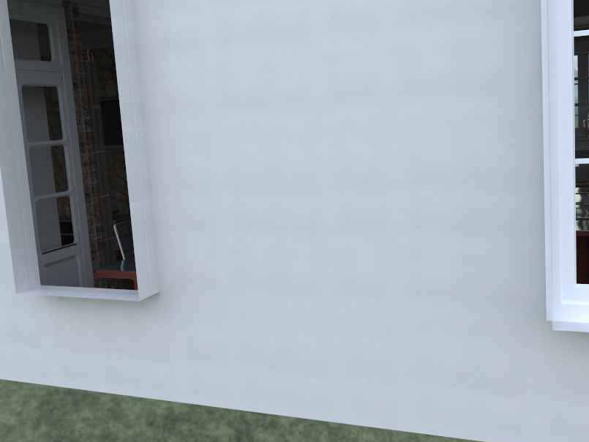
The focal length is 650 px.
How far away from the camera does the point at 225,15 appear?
11.4 feet

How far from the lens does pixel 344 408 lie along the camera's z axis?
3591 mm

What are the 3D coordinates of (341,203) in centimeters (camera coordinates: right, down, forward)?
(25, -9, 339)

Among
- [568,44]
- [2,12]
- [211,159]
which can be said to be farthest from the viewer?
[2,12]

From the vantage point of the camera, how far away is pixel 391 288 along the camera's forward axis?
3364 mm

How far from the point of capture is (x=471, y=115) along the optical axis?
3056 millimetres

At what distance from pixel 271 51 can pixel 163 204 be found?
3.66 feet

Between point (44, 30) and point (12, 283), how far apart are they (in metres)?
5.02

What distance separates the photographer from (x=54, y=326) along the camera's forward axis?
435 centimetres

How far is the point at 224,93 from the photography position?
11.7ft

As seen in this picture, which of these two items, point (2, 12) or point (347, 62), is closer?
point (347, 62)

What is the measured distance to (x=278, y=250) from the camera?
11.8 feet

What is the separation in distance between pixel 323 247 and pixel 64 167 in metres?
6.89

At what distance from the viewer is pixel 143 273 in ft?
12.5

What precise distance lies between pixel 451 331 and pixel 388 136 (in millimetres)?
1036

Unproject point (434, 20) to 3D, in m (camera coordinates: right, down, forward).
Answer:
(0.67, -0.96, 3.05)

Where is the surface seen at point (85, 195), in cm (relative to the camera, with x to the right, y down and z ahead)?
(-182, -22, 569)

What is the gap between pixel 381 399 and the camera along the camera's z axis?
11.5 ft

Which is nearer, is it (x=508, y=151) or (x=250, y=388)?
(x=508, y=151)

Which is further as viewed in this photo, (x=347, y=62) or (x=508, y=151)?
(x=347, y=62)

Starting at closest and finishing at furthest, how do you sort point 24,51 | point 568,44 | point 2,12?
point 568,44, point 2,12, point 24,51

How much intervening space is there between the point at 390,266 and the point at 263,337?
2.90 feet

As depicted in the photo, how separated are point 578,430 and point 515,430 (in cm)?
29
